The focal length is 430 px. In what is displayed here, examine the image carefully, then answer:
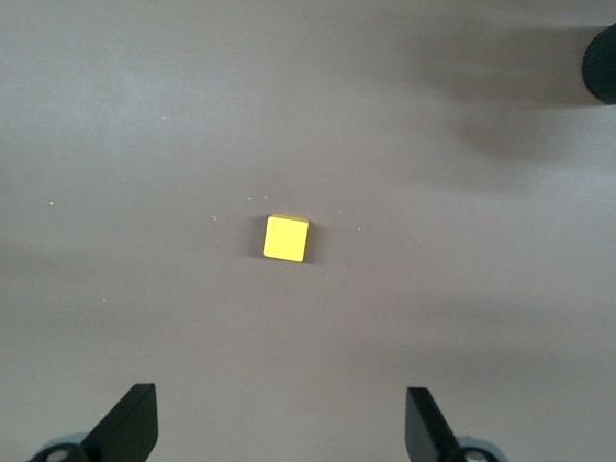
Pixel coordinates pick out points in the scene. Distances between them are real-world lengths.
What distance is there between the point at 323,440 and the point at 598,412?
1.304 ft

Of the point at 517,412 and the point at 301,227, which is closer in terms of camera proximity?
the point at 301,227

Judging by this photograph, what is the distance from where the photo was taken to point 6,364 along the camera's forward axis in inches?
23.60

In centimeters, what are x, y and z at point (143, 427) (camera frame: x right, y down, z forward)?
(-5.4, 6.5, 13.8)

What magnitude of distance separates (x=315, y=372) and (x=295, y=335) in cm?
6.2

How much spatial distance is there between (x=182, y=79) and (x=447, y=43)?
337mm

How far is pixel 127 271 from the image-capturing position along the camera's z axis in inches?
22.80

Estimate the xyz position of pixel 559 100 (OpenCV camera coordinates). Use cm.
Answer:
(32.1, -16.7, 53.9)

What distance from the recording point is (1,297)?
1.926 ft

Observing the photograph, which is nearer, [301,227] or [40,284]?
[301,227]

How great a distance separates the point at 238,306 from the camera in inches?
22.91

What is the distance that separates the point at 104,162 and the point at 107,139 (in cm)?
3.0

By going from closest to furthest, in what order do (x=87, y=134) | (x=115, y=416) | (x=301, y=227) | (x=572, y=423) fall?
(x=115, y=416) → (x=301, y=227) → (x=87, y=134) → (x=572, y=423)

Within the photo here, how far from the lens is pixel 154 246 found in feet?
1.883

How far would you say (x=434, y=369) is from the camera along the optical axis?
58.7 cm

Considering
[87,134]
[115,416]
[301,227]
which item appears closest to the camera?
[115,416]

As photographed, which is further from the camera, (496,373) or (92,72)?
(496,373)

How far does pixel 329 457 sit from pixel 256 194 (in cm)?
39.3

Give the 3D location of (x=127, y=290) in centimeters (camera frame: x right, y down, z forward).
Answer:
(-24.7, 8.2, 58.2)

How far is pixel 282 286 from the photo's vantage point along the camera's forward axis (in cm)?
57.7

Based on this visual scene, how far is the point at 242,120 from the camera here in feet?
1.810

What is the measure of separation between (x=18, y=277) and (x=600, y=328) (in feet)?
2.649

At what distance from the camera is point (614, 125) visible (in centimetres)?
54.2
